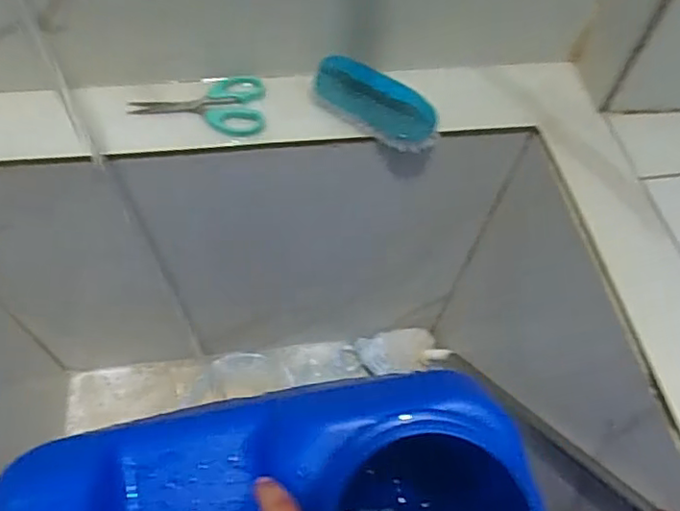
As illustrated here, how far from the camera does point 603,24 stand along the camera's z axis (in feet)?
1.842

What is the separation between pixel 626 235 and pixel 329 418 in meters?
0.317

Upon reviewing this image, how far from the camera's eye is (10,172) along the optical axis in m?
0.543

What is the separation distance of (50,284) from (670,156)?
640mm

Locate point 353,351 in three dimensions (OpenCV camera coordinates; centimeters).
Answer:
(2.0, 13.7, 87.7)

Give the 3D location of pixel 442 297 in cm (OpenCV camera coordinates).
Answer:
(14.7, 6.0, 87.9)

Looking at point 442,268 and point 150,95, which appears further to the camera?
point 442,268

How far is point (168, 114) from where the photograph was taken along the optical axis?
54.9cm

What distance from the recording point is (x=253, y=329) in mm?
829

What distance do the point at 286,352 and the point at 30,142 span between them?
447 mm

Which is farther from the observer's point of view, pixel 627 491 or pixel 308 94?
pixel 308 94

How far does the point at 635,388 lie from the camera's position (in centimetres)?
48.3

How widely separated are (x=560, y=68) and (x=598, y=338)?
0.884 ft

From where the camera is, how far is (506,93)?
597mm

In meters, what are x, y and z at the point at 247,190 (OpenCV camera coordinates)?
(-0.107, -0.074, 0.702)

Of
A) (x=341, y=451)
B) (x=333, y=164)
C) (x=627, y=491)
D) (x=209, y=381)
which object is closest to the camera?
(x=341, y=451)

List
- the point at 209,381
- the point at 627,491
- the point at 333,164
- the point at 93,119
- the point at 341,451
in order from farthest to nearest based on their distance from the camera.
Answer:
1. the point at 209,381
2. the point at 333,164
3. the point at 93,119
4. the point at 627,491
5. the point at 341,451

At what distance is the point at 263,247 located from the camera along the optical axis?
2.481 ft

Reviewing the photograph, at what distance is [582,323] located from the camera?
0.558 m

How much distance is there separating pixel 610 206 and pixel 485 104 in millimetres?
156

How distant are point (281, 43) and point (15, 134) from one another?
25.1cm

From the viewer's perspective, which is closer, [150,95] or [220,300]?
[150,95]

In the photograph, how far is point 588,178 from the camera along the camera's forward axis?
544mm
